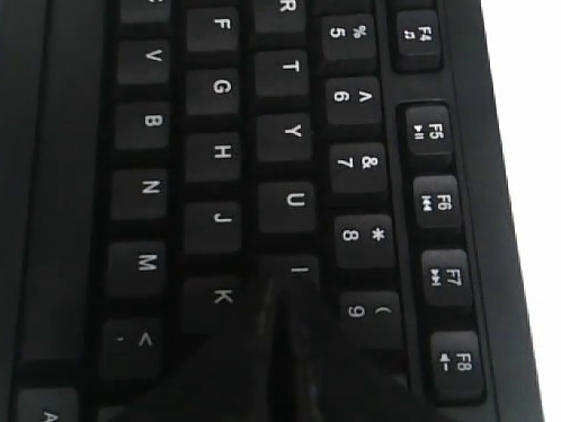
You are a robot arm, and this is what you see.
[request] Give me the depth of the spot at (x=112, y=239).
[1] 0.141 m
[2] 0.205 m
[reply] 1
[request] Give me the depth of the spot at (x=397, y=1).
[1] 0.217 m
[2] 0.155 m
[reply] 2
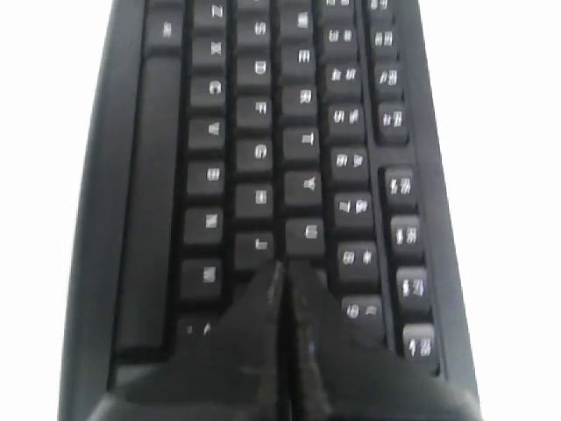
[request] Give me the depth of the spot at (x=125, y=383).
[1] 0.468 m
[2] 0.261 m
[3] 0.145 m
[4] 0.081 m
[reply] 3
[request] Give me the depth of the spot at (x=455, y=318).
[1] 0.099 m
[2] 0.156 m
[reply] 2
